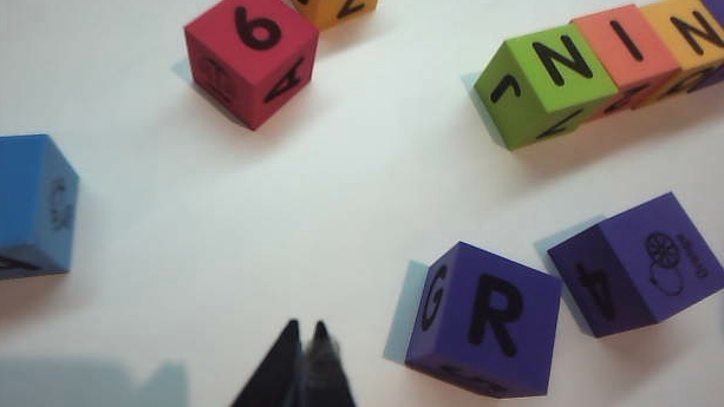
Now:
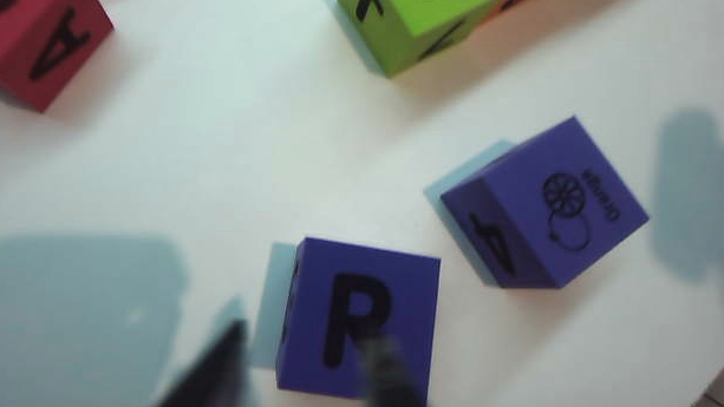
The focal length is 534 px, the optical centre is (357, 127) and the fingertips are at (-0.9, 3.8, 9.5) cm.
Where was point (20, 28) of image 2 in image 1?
[277, 62]
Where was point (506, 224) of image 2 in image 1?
[613, 267]
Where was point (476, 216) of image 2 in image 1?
[583, 264]
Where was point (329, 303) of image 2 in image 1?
[475, 295]
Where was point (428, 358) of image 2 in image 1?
[550, 357]
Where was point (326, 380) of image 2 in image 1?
[469, 354]
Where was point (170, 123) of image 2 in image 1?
[343, 153]
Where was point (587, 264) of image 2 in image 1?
[681, 308]
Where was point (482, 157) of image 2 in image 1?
[585, 223]
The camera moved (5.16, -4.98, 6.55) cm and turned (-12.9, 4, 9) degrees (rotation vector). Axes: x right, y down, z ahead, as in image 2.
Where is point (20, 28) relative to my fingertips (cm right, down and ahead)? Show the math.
In image 1: (277, 62)
Lens distortion: small
Without the rotation = (277, 62) rotated by (12.9, -4, -9) degrees = (213, -49)
Shift in x = 213 - 20 = 193 px
Pixels from centre = 213 - 357 = -144 px
Depth = (focal length × move right - pixels from centre × move ahead) / shift = (534 × 5.16 - (-144) × 6.55) / 193 = (2755.44 - (-943.2)) / 193 = 3698.64 / 193 = 19.2 cm
Right of the camera = (x - centre x) × depth / focal length = (20 - 357) × 19.2 / 534 = -12.1 cm
Down from the camera = (y - centre y) × depth / focal length = (28 - 127) × 19.2 / 534 = -3.6 cm
Offset = (right, down, depth) - fingertips = (-12.1, -3.6, 19.2) - (-0.9, 3.8, 9.5) = (-11.2, -7.4, 9.7) cm
Is that point where the fingertips would close? no
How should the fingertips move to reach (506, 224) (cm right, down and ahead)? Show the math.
In image 1: (613, 267)
Lens distortion: small
Without the rotation = (613, 267) rotated by (12.9, -4, -9) degrees = (572, 106)
Shift in y = 106 - 224 = -118 px
Pixels from centre = 106 - 127 = -21 px
Depth = (focal length × move down - pixels from centre × move ahead) / shift = (534 × (-4.98) - (-21) × 6.55) / (-118) = (-2659.32 - (-137.55)) / (-118) = -2521.77 / (-118) = 21.4 cm
Right of the camera = (x - centre x) × depth / focal length = (506 - 357) × 21.4 / 534 = 6.0 cm
Down from the camera = (y - centre y) × depth / focal length = (224 - 127) × 21.4 / 534 = 3.9 cm
Offset = (right, down, depth) - fingertips = (6.0, 3.9, 21.4) - (-0.9, 3.8, 9.5) = (6.9, 0.1, 11.9) cm
Is that point where the fingertips would close? no
